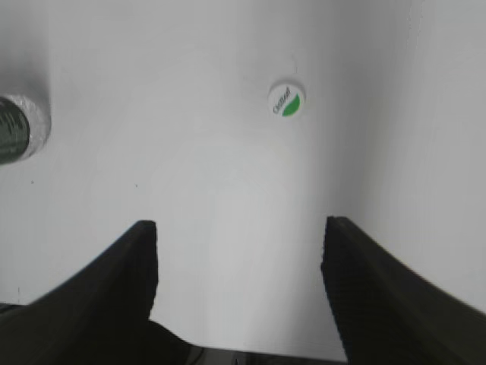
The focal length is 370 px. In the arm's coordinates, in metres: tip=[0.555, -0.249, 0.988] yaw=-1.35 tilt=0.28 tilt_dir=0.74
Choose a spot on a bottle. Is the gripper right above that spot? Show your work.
Bottle: pixel (24, 119)
Going straight down, the gripper lands at: (269, 153)
Error right in the picture ≈ -0.200 m
Error up in the picture ≈ 0.030 m
Picture right, in the arm's axes = (cos(yaw), sin(yaw)) = (cos(-1.35), sin(-1.35)) = (0.219, -0.976)
Picture up, in the arm's axes = (-sin(yaw), cos(yaw)) = (0.976, 0.219)
Move = error right · picture right + error up · picture up = -0.200 · (0.219, -0.976) + 0.030 · (0.976, 0.219) = (-0.015, 0.202) m
Goal = tip + move = (0.555, -0.249) + (-0.015, 0.202) = (0.540, -0.047) m
Length of the move = √((-0.015)² + 0.202²) = 0.203 m
Lined up (within 0.02 m)? 0.203 ≥ 0.02, so no
